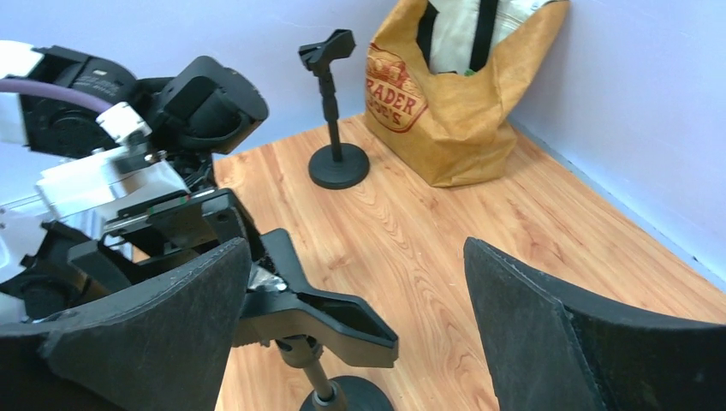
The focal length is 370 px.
Q1. Find the depth of the spot at <527, 130>.
A1. It's roughly 706 millimetres from the lens.

Q2. Find the depth of the spot at <392, 68>.
A2. It's roughly 579 millimetres from the lens.

Q3. Find the depth of the spot at <691, 43>.
A3. It's roughly 425 millimetres from the lens.

Q4. Find the depth of the spot at <486, 169>.
A4. It's roughly 599 millimetres from the lens.

